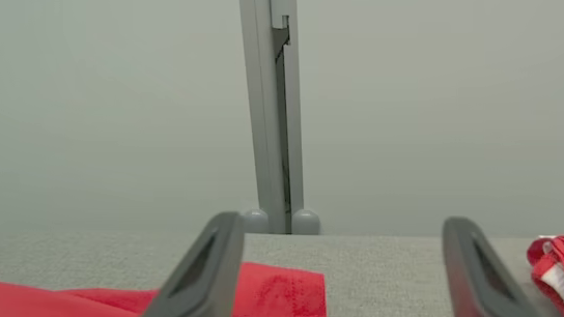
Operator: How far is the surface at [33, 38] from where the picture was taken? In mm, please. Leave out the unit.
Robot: 677
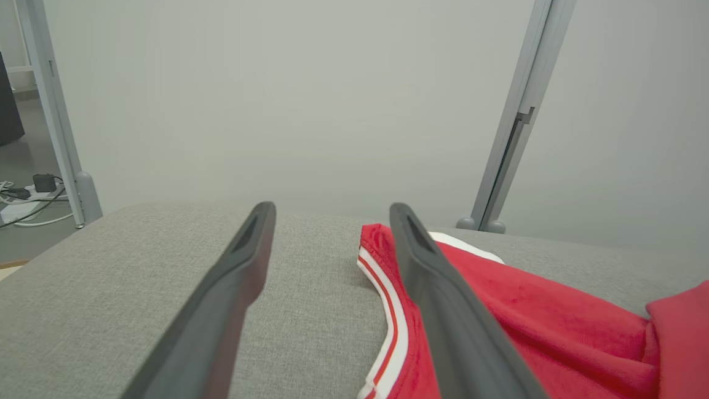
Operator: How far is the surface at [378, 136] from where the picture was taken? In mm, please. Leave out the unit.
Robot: 646
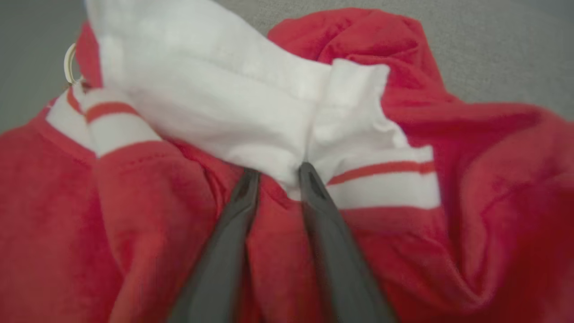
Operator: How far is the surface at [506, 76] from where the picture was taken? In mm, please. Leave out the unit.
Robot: 122
